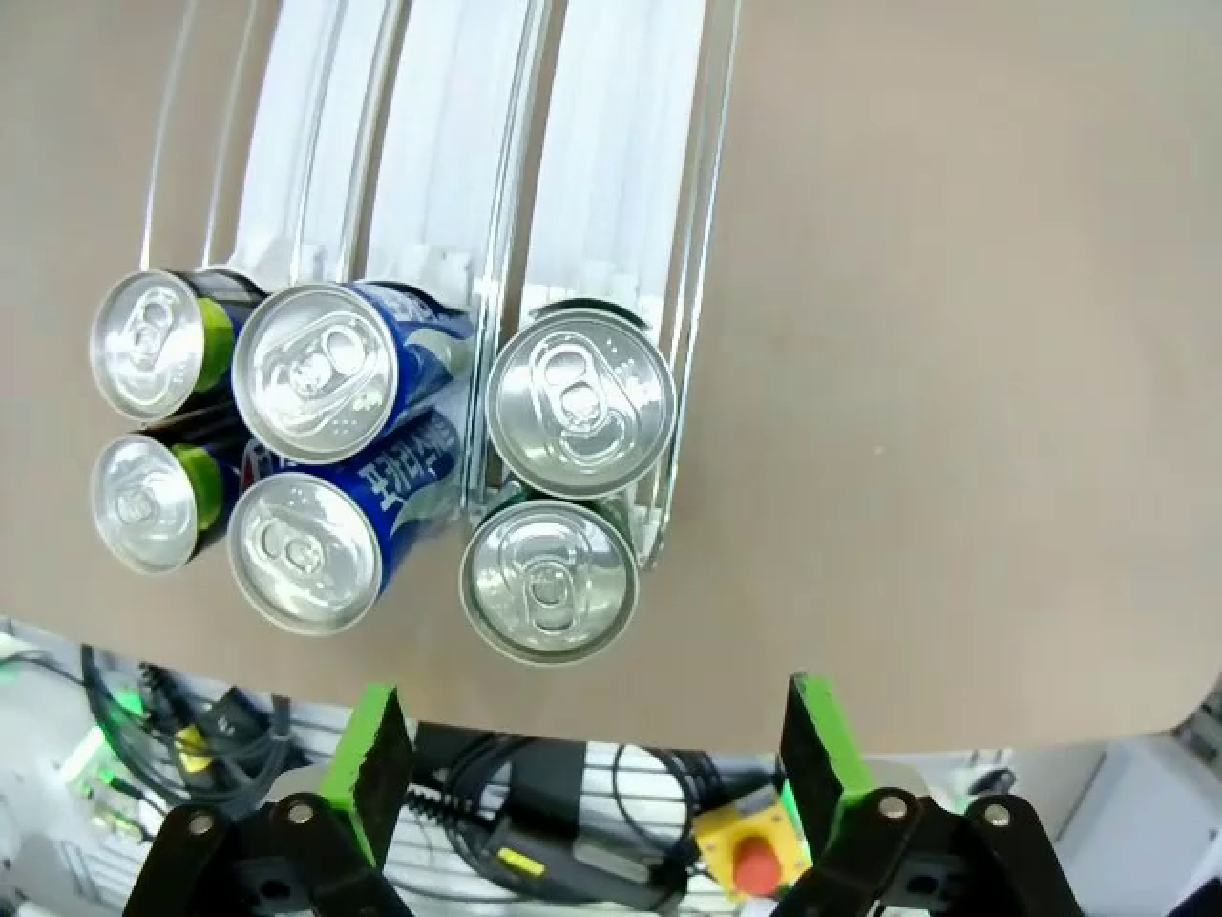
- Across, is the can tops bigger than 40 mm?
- yes
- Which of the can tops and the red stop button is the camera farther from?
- the red stop button
